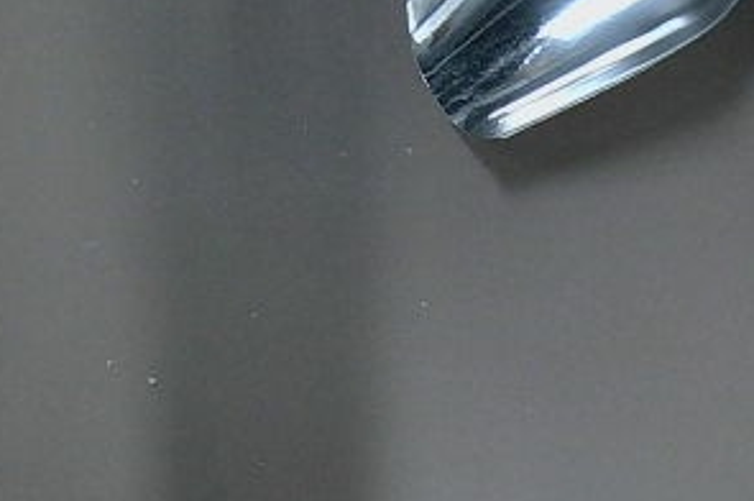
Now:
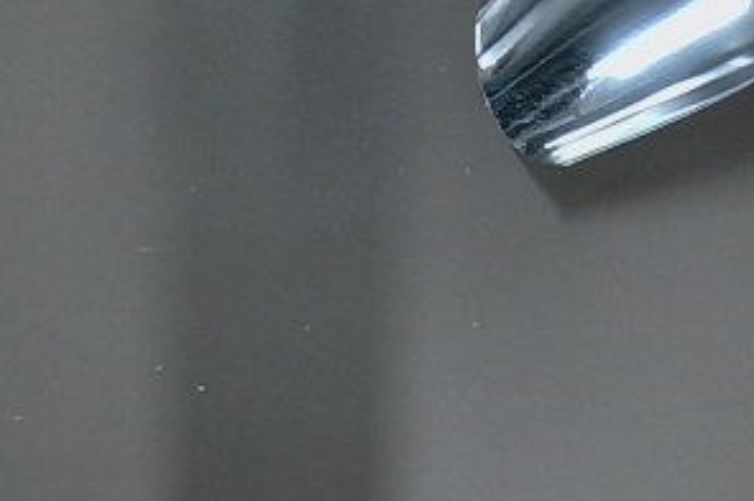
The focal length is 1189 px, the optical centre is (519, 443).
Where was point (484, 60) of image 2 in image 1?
[419, 34]
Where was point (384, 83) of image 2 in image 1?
[322, 65]
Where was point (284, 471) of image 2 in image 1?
[239, 459]
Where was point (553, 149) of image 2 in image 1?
[492, 122]
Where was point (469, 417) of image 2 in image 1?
[421, 397]
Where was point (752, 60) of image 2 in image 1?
[686, 22]
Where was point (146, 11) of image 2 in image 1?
[81, 4]
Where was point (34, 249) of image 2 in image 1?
out of view
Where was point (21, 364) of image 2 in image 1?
out of view
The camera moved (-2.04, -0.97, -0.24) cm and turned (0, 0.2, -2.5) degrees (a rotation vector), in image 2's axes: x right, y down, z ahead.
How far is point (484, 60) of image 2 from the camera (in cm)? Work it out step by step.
In image 1: (419, 34)
Lens distortion: small
With the camera's turn undone = (419, 34) rotated by (0, -0.2, 2.5) degrees = (433, 30)
Parallax in x = 433 − 484 = -51 px
Pixels from centre = 433 − 519 = -86 px
Depth = (focal length × move right − pixels from centre × move ahead) ÷ parallax = (1189 × (-2.04) − (-86) × (-0.24)) ÷ (-51) = (-2425.56 − 20.64) ÷ (-51) = -2446.2 ÷ (-51) = 48.0 cm
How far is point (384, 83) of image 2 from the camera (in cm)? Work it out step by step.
In image 1: (322, 65)
Lens distortion: small
With the camera's turn undone = (322, 65) rotated by (0, -0.2, 2.5) degrees = (334, 56)
Parallax in x = 334 − 384 = -50 px
Pixels from centre = 334 − 519 = -185 px
Depth = (focal length × move right − pixels from centre × move ahead) ÷ parallax = (1189 × (-2.04) − (-185) × (-0.24)) ÷ (-50) = (-2425.56 − 44.4) ÷ (-50) = -2469.96 ÷ (-50) = 49.4 cm
